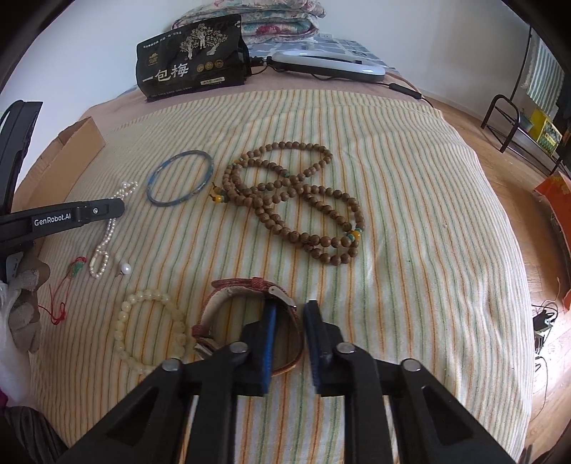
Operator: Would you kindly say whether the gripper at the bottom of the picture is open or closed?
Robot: Open
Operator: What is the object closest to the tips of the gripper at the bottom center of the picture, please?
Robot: A reddish-brown bangle
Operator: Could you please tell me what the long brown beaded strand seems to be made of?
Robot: Wooden beads or seeds
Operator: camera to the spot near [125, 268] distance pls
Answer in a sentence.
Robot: I'd estimate 5.3 inches.
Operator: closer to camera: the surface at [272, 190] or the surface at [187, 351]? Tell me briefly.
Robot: Looks like the surface at [187, 351].
